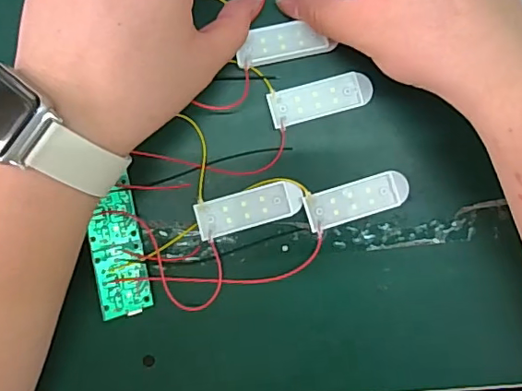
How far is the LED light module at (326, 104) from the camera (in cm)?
28.7
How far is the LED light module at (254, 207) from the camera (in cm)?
28.1
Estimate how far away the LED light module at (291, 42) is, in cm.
28.6
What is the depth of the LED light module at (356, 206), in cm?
28.4
